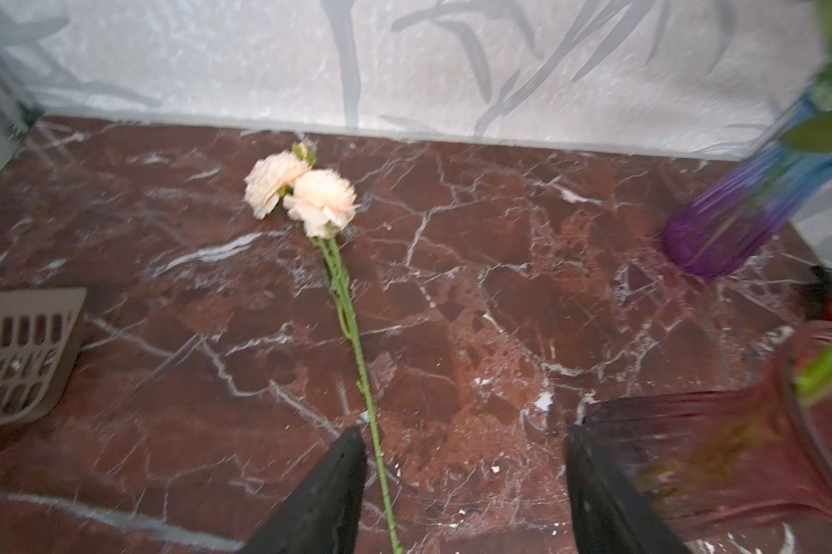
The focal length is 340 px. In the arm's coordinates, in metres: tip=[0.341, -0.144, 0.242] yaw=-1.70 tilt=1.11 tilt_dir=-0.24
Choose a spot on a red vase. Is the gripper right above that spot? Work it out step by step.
Red vase: pixel (737, 459)
Going straight down, the gripper lands at: (401, 494)
Error right in the image ~ 0.168 m
Error up in the image ~ 0.007 m
Image right, in the arm's axes = (cos(yaw), sin(yaw)) = (cos(-1.70), sin(-1.70)) = (-0.129, -0.992)
Image up, in the arm's axes = (-sin(yaw), cos(yaw)) = (0.992, -0.129)
Move = error right * image right + error up * image up = 0.168 * (-0.129, -0.992) + 0.007 * (0.992, -0.129) = (-0.015, -0.168) m
New position = tip + move = (0.341, -0.144) + (-0.015, -0.168) = (0.326, -0.312) m
Length of the move = sqrt((-0.015)**2 + (-0.168)**2) = 0.169 m
Lined up (within 0.02 m)? 0.169 >= 0.02, so no
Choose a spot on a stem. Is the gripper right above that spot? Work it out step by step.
Stem: pixel (328, 246)
Going straight down, the gripper lands at: (401, 494)
Error right in the image ~ -0.103 m
Error up in the image ~ 0.218 m
Image right, in the arm's axes = (cos(yaw), sin(yaw)) = (cos(-1.70), sin(-1.70)) = (-0.129, -0.992)
Image up, in the arm's axes = (-sin(yaw), cos(yaw)) = (0.992, -0.129)
Move = error right * image right + error up * image up = -0.103 * (-0.129, -0.992) + 0.218 * (0.992, -0.129) = (0.230, 0.074) m
New position = tip + move = (0.341, -0.144) + (0.230, 0.074) = (0.571, -0.070) m
Length of the move = sqrt(0.230**2 + 0.074**2) = 0.242 m
Lined up (within 0.02 m)? 0.242 >= 0.02, so no
